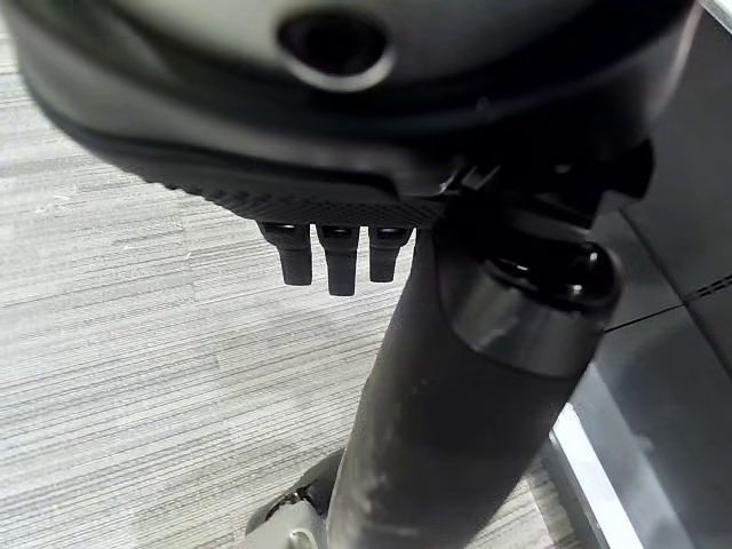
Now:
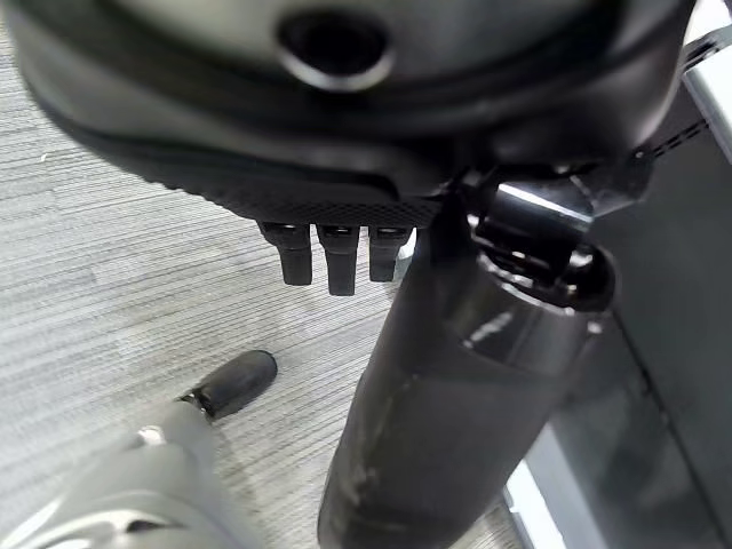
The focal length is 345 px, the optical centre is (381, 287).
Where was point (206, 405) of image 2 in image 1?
[312, 507]
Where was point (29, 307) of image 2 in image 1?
[159, 390]
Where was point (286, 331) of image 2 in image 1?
hidden
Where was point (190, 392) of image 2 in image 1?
[295, 490]
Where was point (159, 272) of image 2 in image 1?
[274, 360]
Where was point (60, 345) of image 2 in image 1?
[181, 430]
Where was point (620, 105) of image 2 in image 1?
on the gripper
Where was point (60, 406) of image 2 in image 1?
[172, 495]
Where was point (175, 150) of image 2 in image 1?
on the gripper
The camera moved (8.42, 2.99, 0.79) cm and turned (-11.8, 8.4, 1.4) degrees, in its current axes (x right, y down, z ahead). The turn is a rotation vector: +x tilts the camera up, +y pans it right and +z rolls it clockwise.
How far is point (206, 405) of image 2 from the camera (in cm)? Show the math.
Same point in image 1: (312, 507)
Lens distortion: small
Without the rotation = (312, 507) rotated by (11.8, -8.4, -1.4) degrees = (272, 426)
Parallax in x = 272 - 206 = 66 px
Pixels from centre = 272 - 381 = -109 px
Depth = (focal length × move right - pixels from centre × move ahead) / parallax = (345 × 8.42 - (-109) × 0.79) / 66 = (2904.9 - (-86.11)) / 66 = 2991.01 / 66 = 45.3 cm
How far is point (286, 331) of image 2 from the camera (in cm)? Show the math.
Same point in image 1: hidden, so can't triangulate
Estimated depth ≈ 54.7 cm
